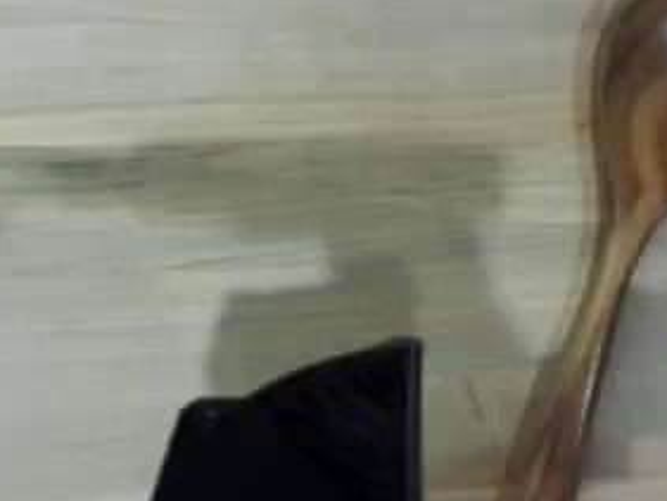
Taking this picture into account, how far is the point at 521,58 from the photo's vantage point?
1.143 ft

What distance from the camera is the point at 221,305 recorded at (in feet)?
1.093

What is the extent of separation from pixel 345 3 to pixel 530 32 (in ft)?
0.246

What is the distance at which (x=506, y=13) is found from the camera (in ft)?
1.145

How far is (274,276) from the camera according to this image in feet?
1.100

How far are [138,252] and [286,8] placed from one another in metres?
0.109

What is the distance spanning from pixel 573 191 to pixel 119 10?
18.7 centimetres

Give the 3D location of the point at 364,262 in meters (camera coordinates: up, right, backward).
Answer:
(-0.005, 0.012, -0.338)

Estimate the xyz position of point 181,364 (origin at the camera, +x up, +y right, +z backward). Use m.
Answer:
(-0.043, -0.056, -0.331)

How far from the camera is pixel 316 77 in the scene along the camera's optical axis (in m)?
0.342

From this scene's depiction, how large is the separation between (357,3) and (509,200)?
9.7 centimetres

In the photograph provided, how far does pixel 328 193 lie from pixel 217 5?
0.081 meters

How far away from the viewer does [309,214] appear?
338 millimetres

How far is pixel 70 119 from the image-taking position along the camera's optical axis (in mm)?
334

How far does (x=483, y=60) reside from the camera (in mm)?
347

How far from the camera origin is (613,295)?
33.3cm

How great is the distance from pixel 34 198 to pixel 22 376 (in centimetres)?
6.5

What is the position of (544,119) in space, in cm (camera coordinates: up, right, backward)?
(5.3, 8.6, -34.7)
